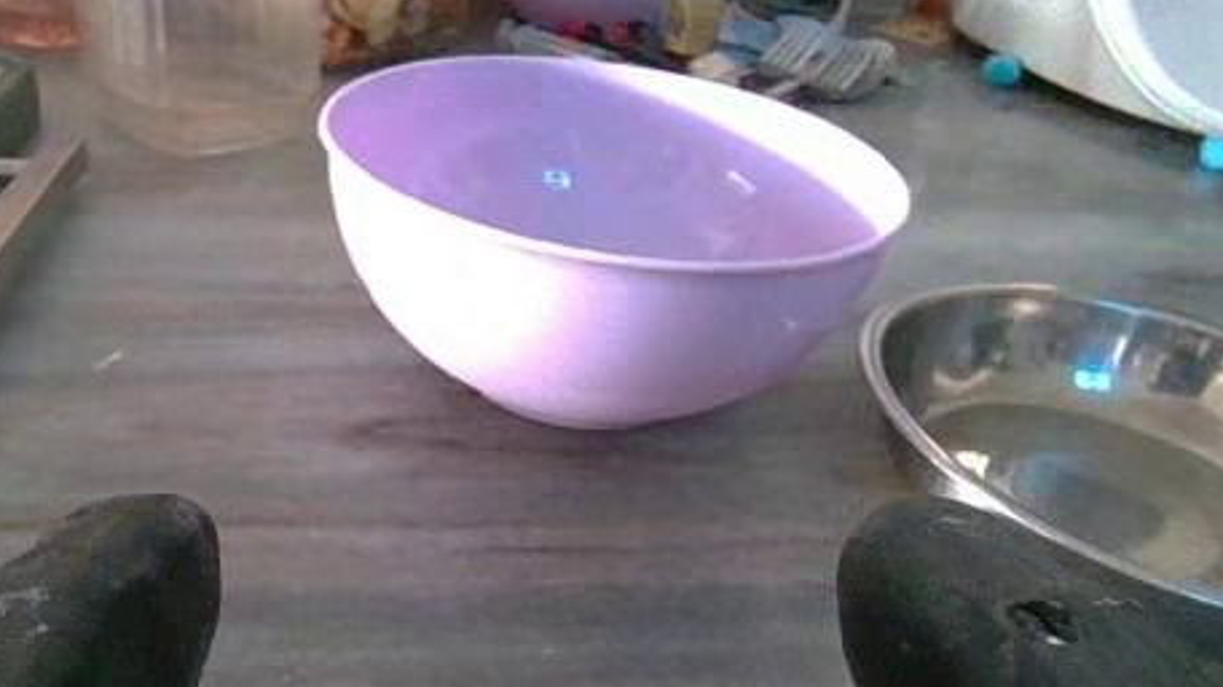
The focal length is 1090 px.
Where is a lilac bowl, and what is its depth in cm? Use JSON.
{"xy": [666, 224], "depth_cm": 30.4}
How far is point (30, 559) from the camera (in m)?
0.082
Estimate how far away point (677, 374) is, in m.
0.231
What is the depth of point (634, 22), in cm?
55.6
